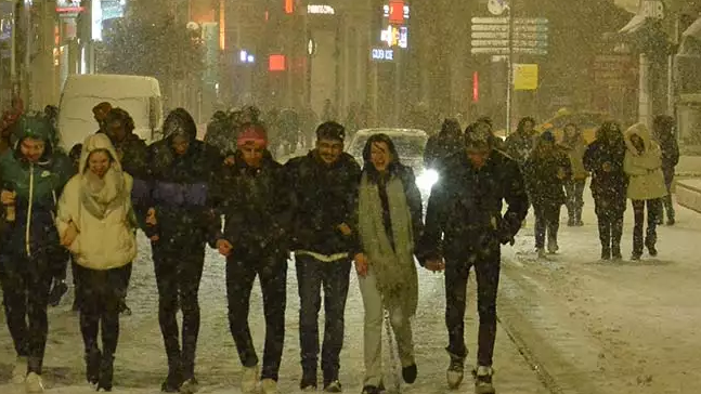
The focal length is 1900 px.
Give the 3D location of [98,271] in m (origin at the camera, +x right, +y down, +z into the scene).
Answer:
(-1.64, 0.48, 12.38)

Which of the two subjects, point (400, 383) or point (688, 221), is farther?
point (688, 221)

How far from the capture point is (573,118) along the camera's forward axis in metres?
28.1

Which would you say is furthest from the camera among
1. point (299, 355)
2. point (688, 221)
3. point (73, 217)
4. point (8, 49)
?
point (8, 49)

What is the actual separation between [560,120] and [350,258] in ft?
67.4

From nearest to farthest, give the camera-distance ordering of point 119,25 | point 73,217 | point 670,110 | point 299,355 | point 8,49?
point 73,217, point 299,355, point 8,49, point 670,110, point 119,25

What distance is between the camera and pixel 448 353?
569 inches

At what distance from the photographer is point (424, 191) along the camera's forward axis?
3118 cm

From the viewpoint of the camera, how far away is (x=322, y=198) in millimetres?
12342

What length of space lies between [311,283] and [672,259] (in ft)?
39.5

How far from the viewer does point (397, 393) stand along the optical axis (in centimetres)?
1282

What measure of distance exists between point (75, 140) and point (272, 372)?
21013 mm

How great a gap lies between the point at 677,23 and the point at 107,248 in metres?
45.7

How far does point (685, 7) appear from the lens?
56.3 m

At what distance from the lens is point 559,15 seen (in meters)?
74.4

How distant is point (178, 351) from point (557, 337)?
180 inches

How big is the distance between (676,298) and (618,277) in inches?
89.7

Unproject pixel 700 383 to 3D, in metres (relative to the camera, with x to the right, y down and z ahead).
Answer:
(2.43, 1.30, 13.31)

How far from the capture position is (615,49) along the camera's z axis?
64019mm

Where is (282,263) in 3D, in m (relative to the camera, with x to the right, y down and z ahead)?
(-0.45, 0.44, 12.53)

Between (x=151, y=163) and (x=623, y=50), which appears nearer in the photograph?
(x=151, y=163)

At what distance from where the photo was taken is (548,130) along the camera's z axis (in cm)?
2476

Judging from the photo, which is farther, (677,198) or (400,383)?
(677,198)
